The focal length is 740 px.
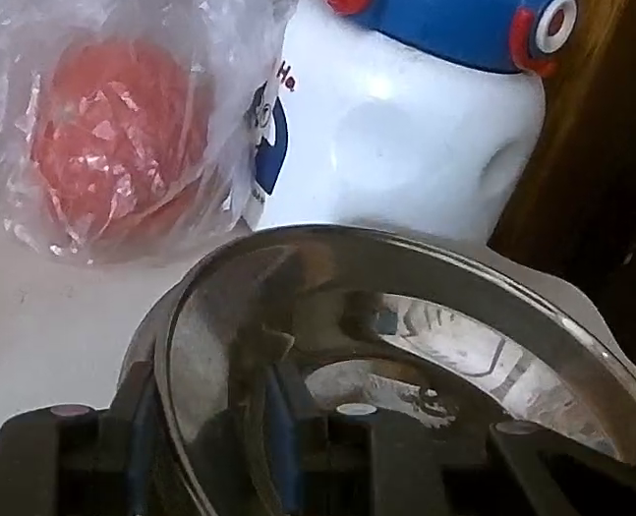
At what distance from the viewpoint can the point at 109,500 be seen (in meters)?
0.098

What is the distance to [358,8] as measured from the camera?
235 millimetres

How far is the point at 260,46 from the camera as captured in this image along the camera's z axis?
10.13 inches

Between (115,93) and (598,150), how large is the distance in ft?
0.891

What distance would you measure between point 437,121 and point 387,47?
3.0 centimetres

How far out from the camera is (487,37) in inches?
9.19

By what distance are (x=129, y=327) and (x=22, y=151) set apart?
0.233ft

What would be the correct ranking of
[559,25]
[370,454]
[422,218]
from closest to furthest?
[370,454] < [559,25] < [422,218]

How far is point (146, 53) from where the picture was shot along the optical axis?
0.790 feet

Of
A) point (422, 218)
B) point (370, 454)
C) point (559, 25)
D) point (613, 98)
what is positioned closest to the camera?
point (370, 454)

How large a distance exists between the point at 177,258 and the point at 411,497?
0.194m

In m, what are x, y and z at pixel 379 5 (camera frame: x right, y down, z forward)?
(0.022, -0.083, 0.235)

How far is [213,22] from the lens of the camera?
250 mm

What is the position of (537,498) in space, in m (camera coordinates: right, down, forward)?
(0.026, 0.028, 0.079)

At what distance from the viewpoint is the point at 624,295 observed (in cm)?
61.5

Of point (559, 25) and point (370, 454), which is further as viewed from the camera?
point (559, 25)

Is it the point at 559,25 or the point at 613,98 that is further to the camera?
the point at 613,98

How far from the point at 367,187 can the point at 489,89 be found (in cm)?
5.5

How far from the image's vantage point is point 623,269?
58.4 centimetres

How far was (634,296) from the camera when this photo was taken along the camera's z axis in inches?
24.67

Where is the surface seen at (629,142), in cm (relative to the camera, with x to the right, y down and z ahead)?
(20.2, -7.0, 43.9)

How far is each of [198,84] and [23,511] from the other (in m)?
0.198
